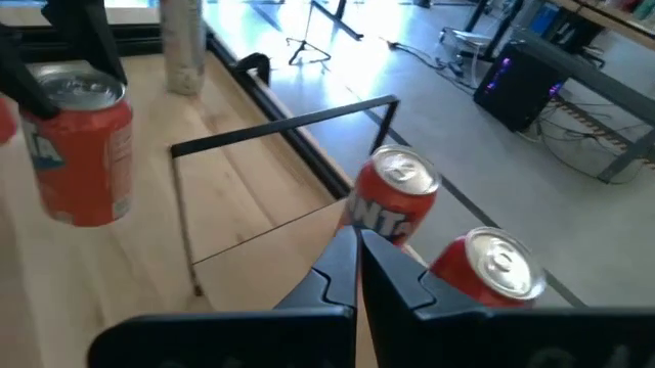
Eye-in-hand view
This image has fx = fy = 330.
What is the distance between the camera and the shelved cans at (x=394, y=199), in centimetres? 24.5 centimetres
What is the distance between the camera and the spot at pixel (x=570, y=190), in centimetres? 227.5 centimetres
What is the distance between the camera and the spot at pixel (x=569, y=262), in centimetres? 178.5 centimetres
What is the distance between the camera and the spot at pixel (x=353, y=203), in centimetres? 27.6 centimetres
